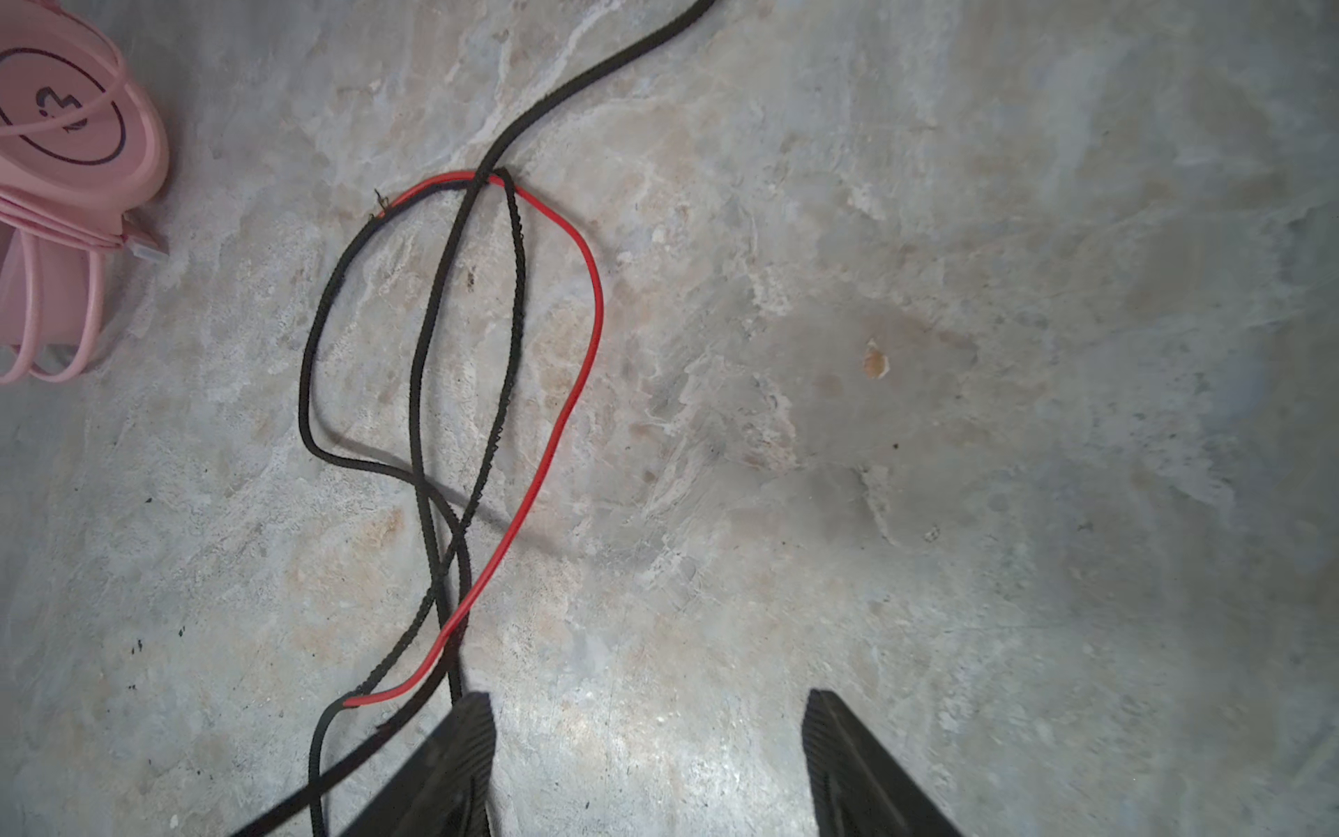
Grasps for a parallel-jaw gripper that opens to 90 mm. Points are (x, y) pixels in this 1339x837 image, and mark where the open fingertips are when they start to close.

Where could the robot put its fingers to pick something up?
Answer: [[474, 552], [513, 595]]

